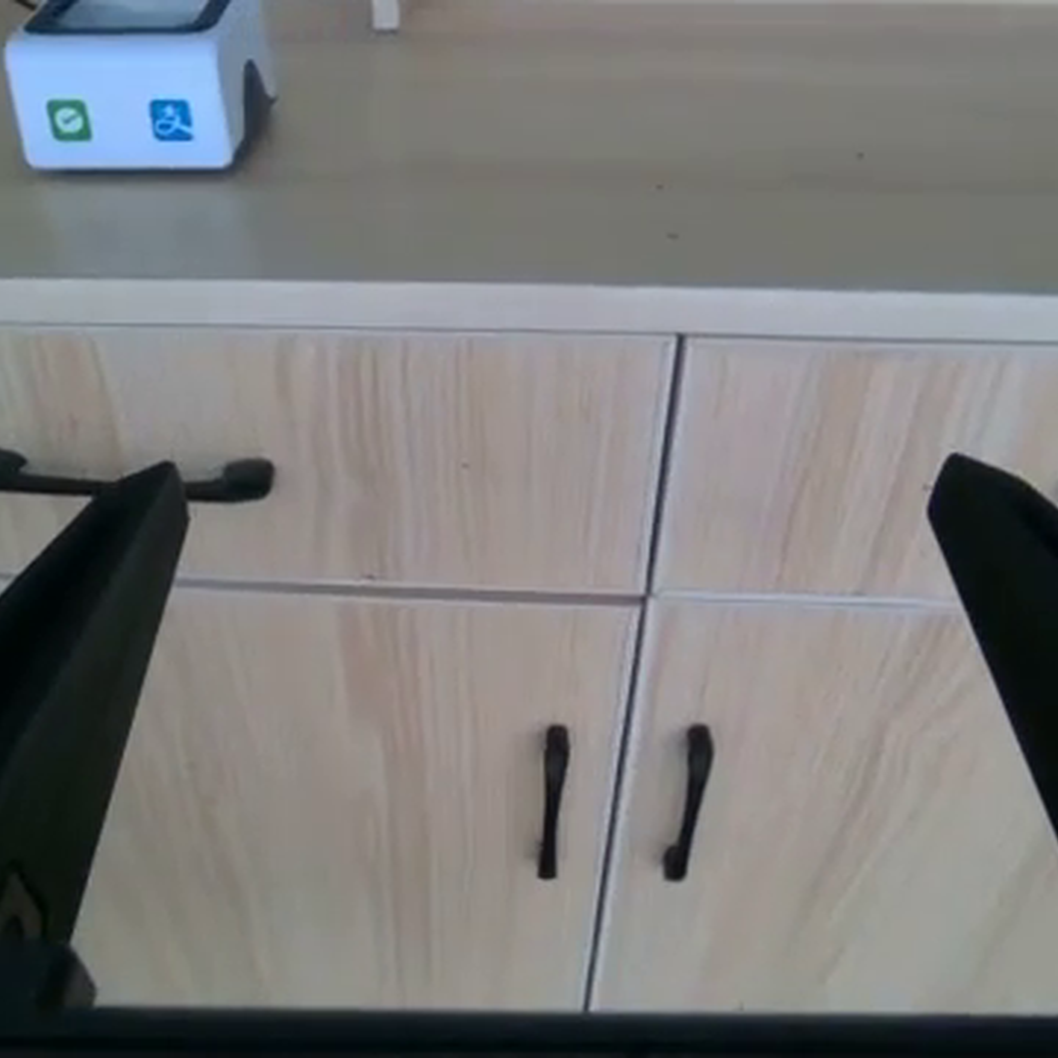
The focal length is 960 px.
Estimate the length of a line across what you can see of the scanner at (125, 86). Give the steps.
Real span ~ 12.7 cm
Endpoints: (10, 86), (274, 86)
Apparent span = 274 - 10 = 264 px
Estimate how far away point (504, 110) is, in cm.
48.9
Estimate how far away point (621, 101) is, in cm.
49.6
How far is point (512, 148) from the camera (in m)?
0.446
